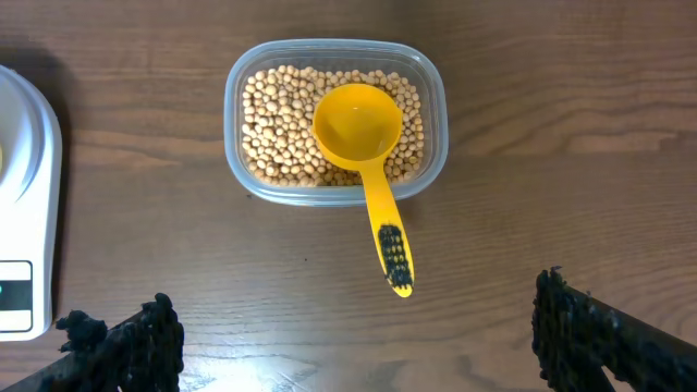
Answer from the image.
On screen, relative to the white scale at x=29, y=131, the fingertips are lower.
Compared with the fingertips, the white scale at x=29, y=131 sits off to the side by 241 millimeters left.
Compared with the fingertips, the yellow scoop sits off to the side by 7 millimeters right.
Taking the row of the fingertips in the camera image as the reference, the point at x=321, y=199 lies above it.
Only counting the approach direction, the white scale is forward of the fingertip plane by 188 millimeters.
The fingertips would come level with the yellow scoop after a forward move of 195 millimeters.
